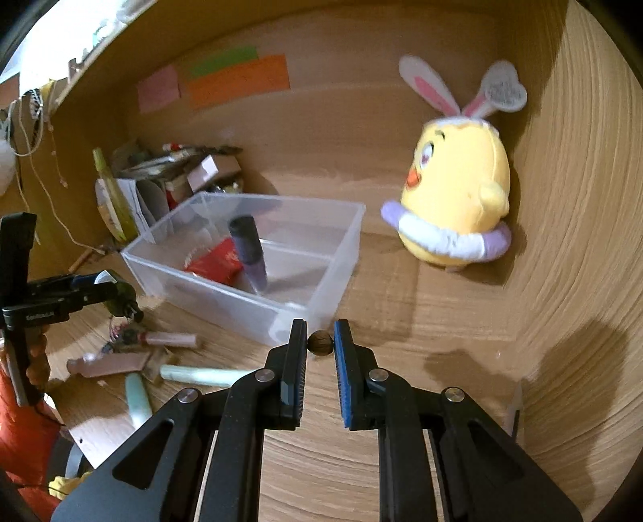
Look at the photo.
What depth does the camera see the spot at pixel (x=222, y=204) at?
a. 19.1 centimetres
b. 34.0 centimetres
b
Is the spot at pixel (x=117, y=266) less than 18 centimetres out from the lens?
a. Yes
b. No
b
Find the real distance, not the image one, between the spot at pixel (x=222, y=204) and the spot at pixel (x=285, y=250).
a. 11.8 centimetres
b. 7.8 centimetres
a
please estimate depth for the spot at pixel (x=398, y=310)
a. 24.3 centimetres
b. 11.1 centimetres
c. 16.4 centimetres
a
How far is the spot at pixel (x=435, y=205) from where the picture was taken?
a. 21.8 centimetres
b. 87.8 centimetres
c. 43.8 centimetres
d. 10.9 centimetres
a
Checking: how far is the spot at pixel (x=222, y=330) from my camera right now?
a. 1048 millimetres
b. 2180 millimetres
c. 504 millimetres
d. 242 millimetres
d
